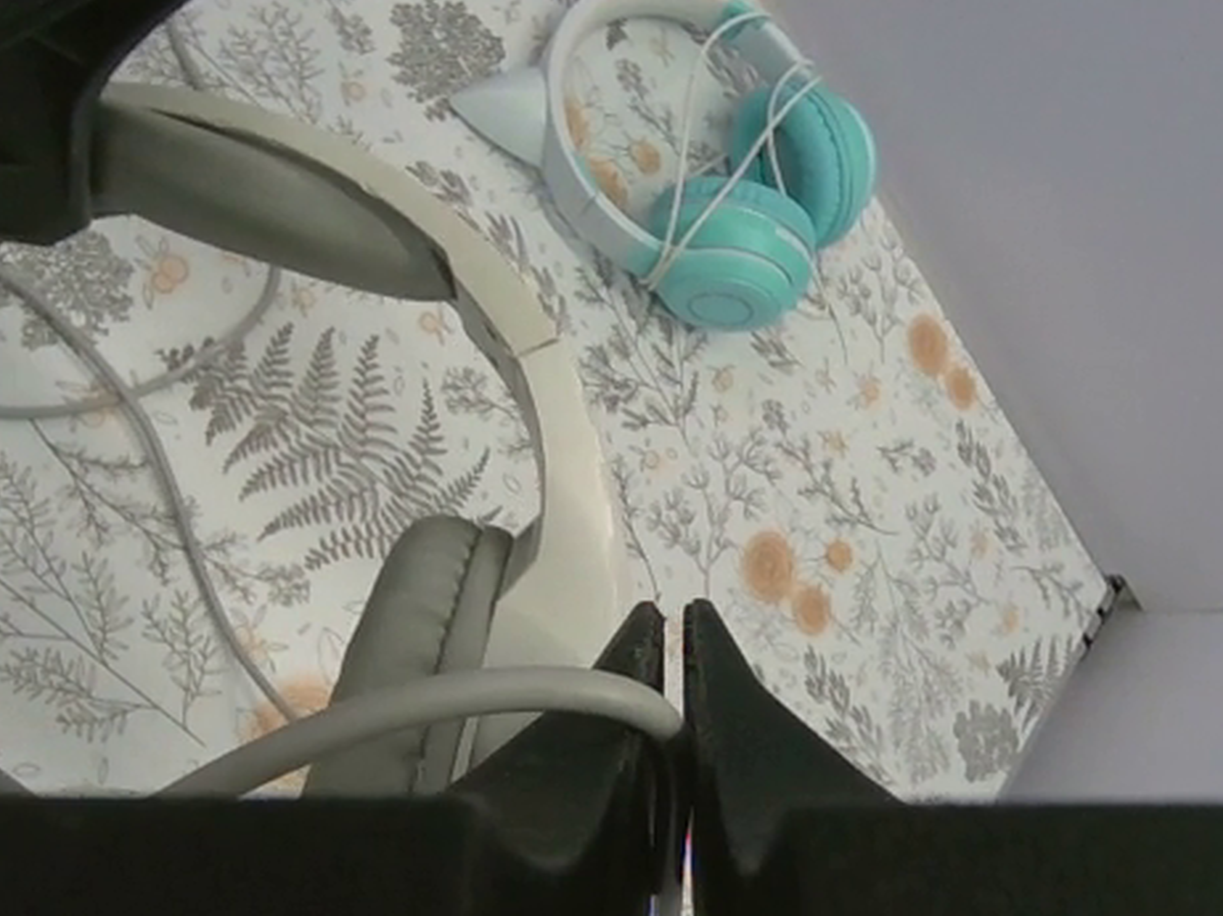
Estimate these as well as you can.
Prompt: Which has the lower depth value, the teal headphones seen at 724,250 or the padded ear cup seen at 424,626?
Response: the padded ear cup

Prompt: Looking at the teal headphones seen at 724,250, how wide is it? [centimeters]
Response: about 17.4 centimeters

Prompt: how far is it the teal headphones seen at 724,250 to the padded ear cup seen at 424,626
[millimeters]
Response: about 358 millimeters

